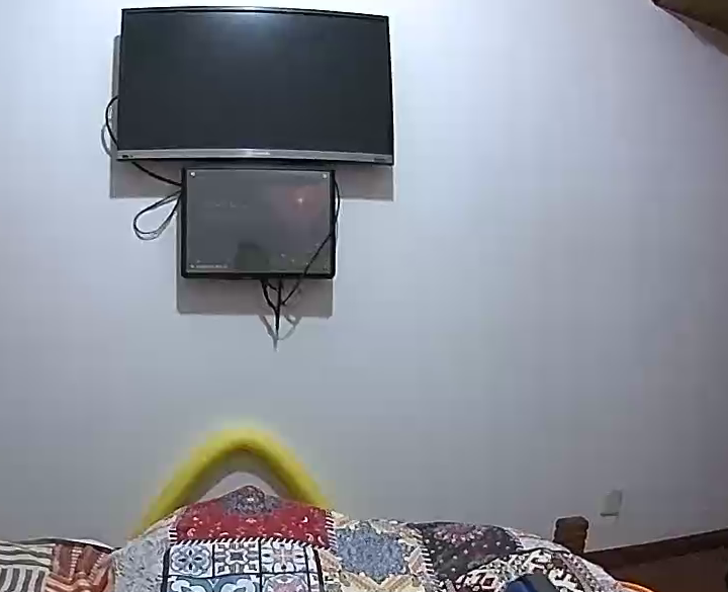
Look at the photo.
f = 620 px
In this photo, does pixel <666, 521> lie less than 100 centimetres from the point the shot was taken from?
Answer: No.
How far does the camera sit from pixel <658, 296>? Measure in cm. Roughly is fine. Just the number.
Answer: 198
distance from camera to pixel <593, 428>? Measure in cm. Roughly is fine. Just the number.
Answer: 193
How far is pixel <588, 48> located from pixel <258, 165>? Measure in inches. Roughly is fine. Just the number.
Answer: 48
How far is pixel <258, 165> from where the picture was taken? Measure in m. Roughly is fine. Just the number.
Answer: 1.56
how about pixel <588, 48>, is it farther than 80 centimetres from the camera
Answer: Yes.
